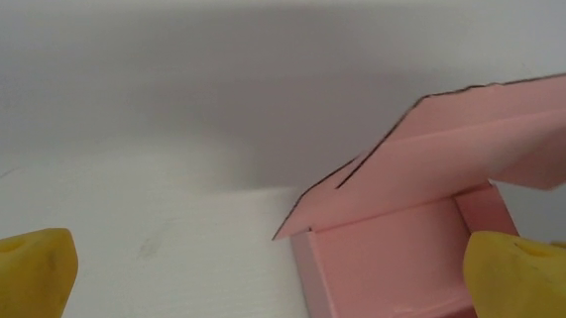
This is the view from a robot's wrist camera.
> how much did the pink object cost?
can't tell from the photo
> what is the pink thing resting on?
it's resting on a pale, whitish surface.
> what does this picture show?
a close-up of an open pink box with a raised flap on a whitish surface, with yellow gripper fingertips at the lower left and right.
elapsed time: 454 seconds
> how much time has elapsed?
454 seconds have elapsed.
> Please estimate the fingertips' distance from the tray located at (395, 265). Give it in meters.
approximately 0.232m
